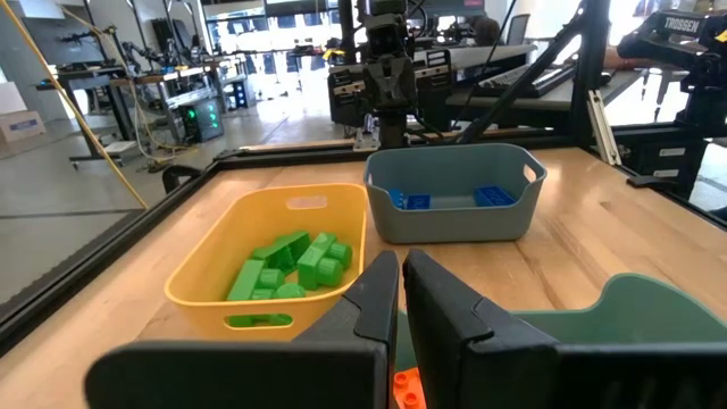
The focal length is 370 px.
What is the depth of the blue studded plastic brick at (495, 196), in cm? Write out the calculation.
Physical span ≈ 4.5 cm
Opposite edges: (475, 196), (509, 196)
Span in the image = 509 − 475 = 34 px
Distance = focal length × physical span ÷ span in the image = 370 × 4.5 ÷ 34 = 49.0 cm
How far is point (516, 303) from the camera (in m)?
0.334
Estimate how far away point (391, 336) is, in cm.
6.7
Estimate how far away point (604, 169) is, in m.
0.606
